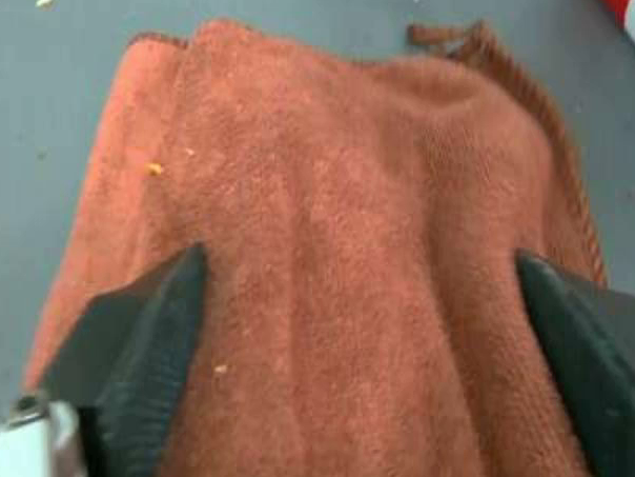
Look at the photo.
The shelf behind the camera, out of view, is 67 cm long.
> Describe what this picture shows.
A crumpled reddish-brown cloth lies on a grey surface between two dark gripper fingers, with a few small crumbs scattered around.
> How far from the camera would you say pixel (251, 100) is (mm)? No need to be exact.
147
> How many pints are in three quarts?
Six pints
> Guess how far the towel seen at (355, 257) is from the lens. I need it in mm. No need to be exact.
125
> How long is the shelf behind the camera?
67 cm
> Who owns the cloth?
The photo can't show that.
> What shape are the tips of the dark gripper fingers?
The tips of the dark fingers look rounded.
